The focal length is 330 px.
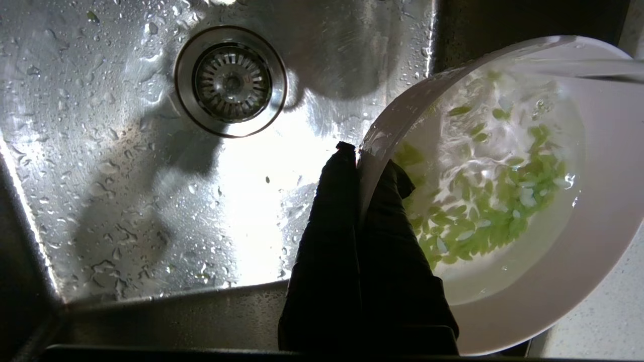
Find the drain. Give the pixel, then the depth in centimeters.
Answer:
(230, 81), 35.8 centimeters

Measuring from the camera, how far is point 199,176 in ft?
1.266

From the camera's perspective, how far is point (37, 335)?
1.233 ft

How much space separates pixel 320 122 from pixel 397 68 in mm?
110

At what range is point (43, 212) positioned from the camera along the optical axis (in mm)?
365

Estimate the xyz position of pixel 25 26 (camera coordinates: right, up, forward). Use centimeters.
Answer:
(-27.3, 14.8, 29.7)

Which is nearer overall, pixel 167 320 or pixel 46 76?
pixel 46 76

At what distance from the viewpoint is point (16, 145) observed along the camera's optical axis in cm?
33.5

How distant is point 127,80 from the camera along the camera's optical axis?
0.332 meters

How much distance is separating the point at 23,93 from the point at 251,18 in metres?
0.235

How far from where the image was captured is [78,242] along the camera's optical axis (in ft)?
1.267

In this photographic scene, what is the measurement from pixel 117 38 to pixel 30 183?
7.32 inches

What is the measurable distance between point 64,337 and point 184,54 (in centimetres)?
36.3

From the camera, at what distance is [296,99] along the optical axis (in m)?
0.375

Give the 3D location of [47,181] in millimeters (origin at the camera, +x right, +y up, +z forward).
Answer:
(-302, 7, 354)

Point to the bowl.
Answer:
(528, 301)

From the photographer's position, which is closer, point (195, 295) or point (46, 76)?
point (46, 76)

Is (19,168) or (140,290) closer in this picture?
(19,168)

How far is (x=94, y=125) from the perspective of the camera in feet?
1.123
